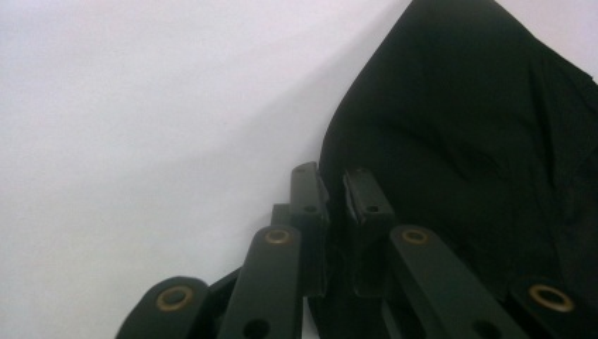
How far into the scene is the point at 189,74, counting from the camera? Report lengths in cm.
The distance between the lens and the point at 189,74 is 13.8 cm.

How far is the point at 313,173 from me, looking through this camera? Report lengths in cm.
The point at 313,173 has a depth from the camera of 10.8 cm.

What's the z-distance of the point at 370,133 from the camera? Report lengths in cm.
The camera is separated from the point at 370,133 by 15.6 cm.

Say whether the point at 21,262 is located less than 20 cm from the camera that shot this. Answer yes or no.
Yes

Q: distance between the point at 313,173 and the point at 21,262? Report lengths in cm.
The distance separating the point at 313,173 and the point at 21,262 is roughly 10.4 cm.

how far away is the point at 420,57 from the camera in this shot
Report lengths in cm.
From where the picture was taken, the point at 420,57 is about 18.1 cm away.

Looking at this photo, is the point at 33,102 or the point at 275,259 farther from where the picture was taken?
Given the point at 33,102 and the point at 275,259, the farther one from the lens is the point at 33,102.

